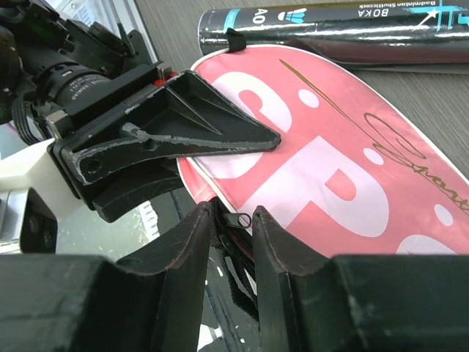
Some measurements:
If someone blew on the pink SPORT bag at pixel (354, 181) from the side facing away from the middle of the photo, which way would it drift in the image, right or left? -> Left.
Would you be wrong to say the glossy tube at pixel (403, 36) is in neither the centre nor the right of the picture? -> Yes.
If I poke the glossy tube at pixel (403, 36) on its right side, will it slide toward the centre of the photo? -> Yes.
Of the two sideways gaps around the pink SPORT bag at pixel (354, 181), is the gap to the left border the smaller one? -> No.
